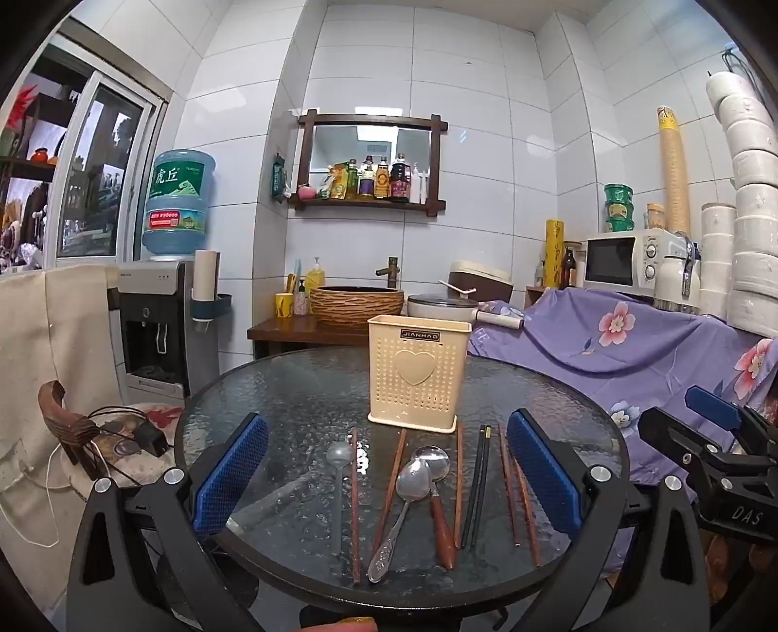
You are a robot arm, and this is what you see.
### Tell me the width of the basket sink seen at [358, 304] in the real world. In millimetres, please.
approx. 143 millimetres

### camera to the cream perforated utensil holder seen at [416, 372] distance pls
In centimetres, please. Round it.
approx. 41 centimetres

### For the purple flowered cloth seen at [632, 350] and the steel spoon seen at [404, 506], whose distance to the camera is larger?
the purple flowered cloth

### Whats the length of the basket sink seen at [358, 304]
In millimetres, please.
approx. 359 millimetres

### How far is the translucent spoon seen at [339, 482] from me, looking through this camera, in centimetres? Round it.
approx. 30 centimetres

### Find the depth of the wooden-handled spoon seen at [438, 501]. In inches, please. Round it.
approx. 10 inches

